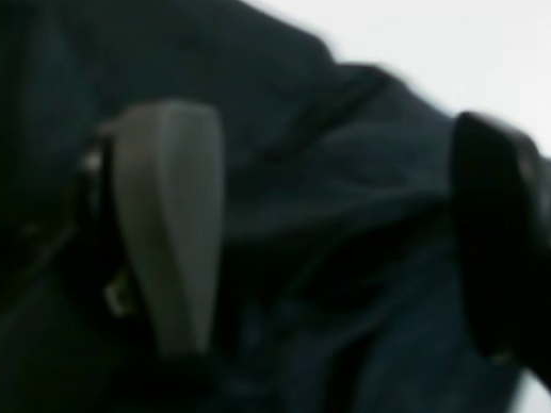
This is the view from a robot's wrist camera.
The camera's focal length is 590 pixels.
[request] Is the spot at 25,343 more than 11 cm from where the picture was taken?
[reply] No
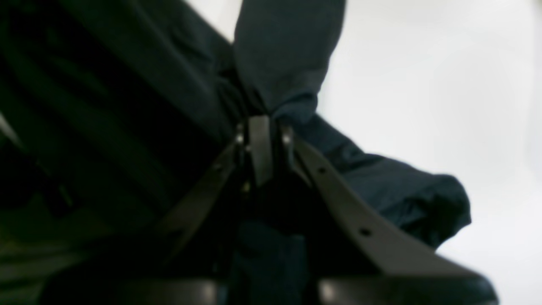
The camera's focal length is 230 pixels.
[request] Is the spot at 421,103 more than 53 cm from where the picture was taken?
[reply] No
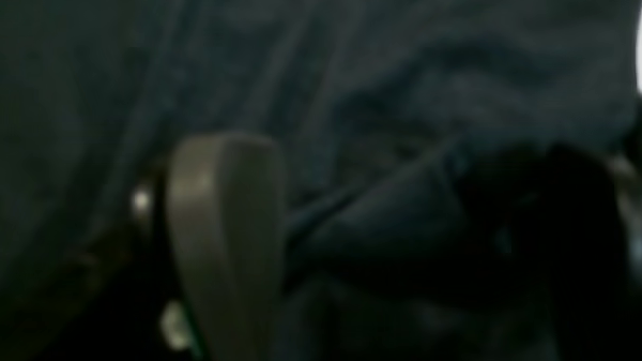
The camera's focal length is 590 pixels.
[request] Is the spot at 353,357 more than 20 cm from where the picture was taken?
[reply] No
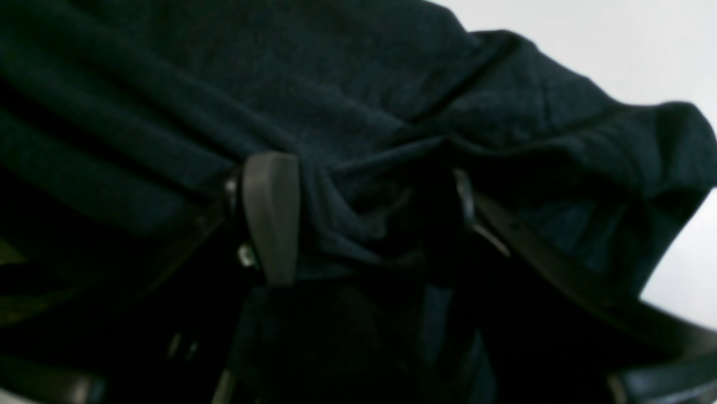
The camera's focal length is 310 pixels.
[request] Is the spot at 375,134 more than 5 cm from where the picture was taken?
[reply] Yes
